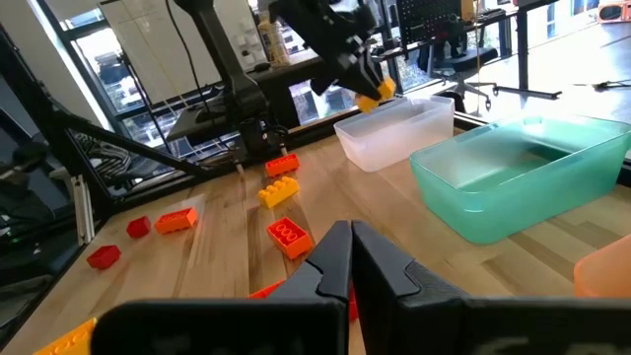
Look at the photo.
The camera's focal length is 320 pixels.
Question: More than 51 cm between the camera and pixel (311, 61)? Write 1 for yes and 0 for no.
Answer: 1

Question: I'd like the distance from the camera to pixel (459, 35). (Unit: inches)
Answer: roughly 97.5 in

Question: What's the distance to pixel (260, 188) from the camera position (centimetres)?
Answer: roughly 60.5 cm

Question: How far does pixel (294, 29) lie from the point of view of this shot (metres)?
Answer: roughly 0.484 m

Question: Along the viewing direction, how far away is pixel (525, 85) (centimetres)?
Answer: roughly 321.6 cm

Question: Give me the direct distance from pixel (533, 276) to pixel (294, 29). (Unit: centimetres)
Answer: roughly 43.8 cm

